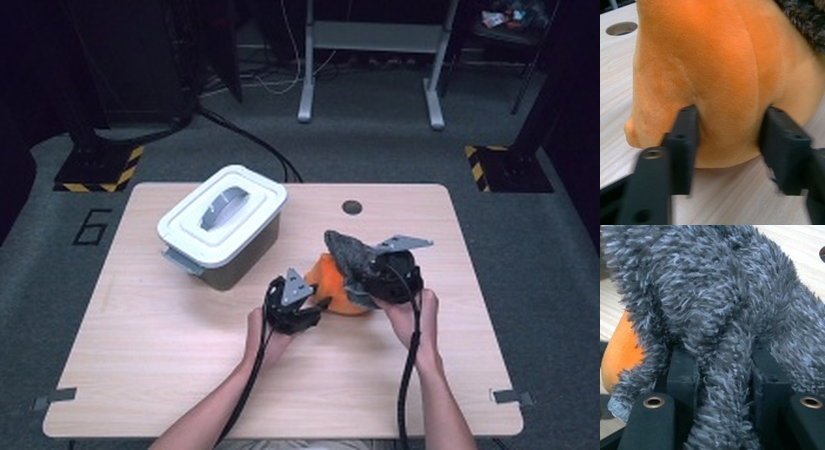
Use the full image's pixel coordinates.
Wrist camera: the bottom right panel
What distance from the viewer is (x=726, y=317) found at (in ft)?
0.286

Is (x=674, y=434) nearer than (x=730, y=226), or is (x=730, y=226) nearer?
(x=674, y=434)

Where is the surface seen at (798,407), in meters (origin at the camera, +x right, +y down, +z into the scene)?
(0.023, 0.019, 0.070)

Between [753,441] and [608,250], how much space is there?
0.257 feet

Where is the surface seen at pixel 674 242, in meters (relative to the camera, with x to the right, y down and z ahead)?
(-0.013, -0.033, 0.088)

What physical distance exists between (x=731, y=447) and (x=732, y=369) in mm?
24

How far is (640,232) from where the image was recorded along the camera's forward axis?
3.36 inches

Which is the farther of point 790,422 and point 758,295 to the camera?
point 758,295

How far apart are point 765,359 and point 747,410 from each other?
18 millimetres

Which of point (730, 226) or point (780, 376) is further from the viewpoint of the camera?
point (730, 226)

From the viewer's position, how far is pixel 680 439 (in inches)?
2.95

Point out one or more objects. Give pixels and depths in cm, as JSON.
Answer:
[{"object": "grey cloth", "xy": [724, 292], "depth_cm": 8.8}, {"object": "orange ball", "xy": [625, 350], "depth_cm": 11.6}]

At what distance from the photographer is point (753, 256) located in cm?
9.9

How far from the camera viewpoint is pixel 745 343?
0.089m

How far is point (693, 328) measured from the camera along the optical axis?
0.086 metres

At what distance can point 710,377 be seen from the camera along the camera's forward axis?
8.3 centimetres

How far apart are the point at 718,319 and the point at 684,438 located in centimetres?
3.9

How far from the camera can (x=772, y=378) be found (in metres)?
0.078
